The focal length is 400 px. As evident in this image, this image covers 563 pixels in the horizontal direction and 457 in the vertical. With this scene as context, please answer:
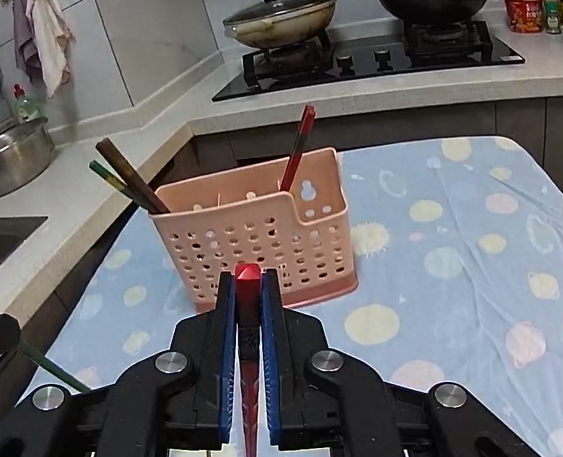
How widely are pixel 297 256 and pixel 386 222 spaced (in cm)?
17.5

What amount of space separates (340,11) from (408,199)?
3.034 ft

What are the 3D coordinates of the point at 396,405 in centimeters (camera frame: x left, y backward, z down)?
(-2.5, -7.7, 3.8)

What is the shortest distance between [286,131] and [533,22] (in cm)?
82.3

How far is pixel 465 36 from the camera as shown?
33.91 inches

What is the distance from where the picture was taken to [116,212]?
64.7 cm

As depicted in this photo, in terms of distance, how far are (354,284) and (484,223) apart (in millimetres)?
190

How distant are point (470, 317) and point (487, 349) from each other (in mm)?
42

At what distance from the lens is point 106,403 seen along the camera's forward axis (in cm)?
6.7

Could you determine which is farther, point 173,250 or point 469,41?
point 469,41

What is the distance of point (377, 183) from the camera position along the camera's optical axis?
0.588m

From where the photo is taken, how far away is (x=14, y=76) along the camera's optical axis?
3.014ft

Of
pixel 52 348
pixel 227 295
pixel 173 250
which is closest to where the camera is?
pixel 227 295

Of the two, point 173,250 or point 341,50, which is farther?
point 341,50

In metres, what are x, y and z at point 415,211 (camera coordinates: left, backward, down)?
(-0.181, -0.514, -0.020)

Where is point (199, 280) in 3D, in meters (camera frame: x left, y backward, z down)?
(0.086, -0.412, 0.056)

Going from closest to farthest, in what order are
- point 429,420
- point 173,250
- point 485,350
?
point 429,420 < point 485,350 < point 173,250

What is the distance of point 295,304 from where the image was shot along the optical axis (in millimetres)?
431

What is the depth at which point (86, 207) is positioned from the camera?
622 mm

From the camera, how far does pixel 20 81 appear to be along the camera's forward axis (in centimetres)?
91.5

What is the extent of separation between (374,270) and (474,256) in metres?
0.120

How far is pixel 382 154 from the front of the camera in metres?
0.615

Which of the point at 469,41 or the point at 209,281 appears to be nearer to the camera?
the point at 209,281
